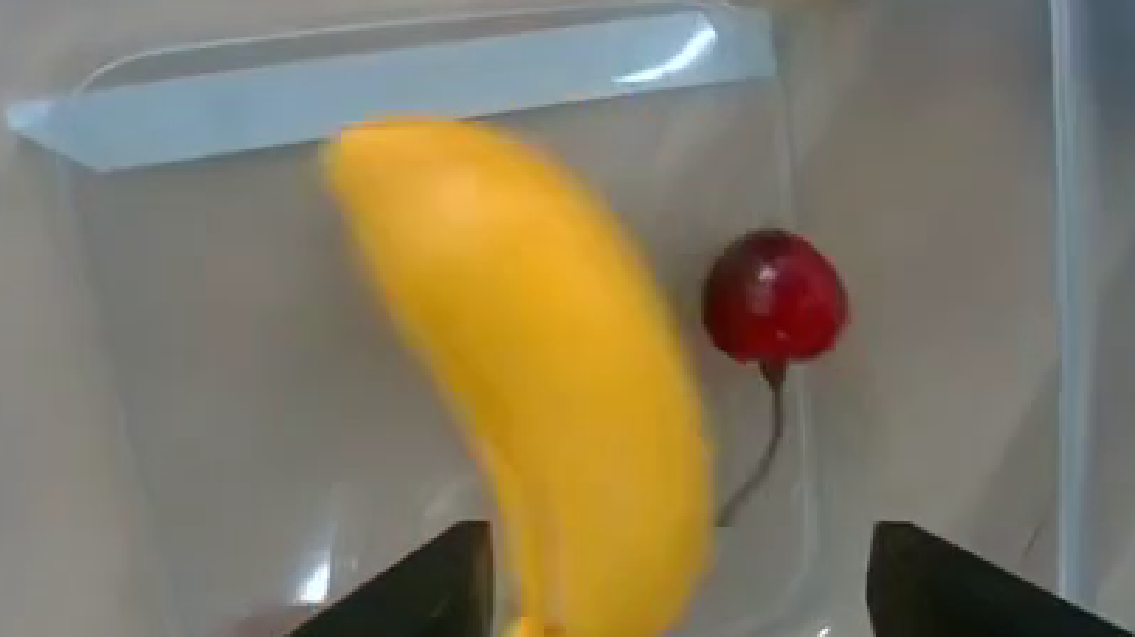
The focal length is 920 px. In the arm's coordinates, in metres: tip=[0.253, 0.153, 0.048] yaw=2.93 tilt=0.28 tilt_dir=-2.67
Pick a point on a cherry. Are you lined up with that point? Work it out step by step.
Cherry: pixel (775, 300)
Spot straight below the gripper: (667, 532)
Error right in the image ≈ 0.028 m
Error up in the image ≈ 0.030 m
Image right, in the arm's axes = (cos(yaw), sin(yaw)) = (cos(2.93), sin(2.93)) = (-0.978, 0.210)
Image up, in the arm's axes = (-sin(yaw), cos(yaw)) = (-0.210, -0.978)
Move = error right × image right + error up × image up = 0.028 × (-0.978, 0.210) + 0.030 × (-0.210, -0.978) = (-0.034, -0.023) m
Target = tip + move = (0.253, 0.153) + (-0.034, -0.023) = (0.219, 0.130) m
Distance to move = √((-0.034)² + (-0.023)²) = 0.041 m
Lined up (within 0.02 m)? 0.041 ≥ 0.02, so no
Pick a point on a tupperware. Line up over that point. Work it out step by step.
Tupperware: pixel (387, 80)
Spot straight below the gripper: (667, 532)
Error right in the image ≈ -0.036 m
Error up in the image ≈ 0.066 m
Image right, in the arm's axes = (cos(yaw), sin(yaw)) = (cos(2.93), sin(2.93)) = (-0.978, 0.210)
Image up, in the arm's axes = (-sin(yaw), cos(yaw)) = (-0.210, -0.978)
Move = error right × image right + error up × image up = -0.036 × (-0.978, 0.210) + 0.066 × (-0.210, -0.978) = (0.021, -0.072) m
Target = tip + move = (0.253, 0.153) + (0.021, -0.072) = (0.274, 0.081) m
Distance to move = √(0.021² + (-0.072)²) = 0.075 m
Lined up to begin with (within 0.02 m)? 0.075 ≥ 0.02, so no
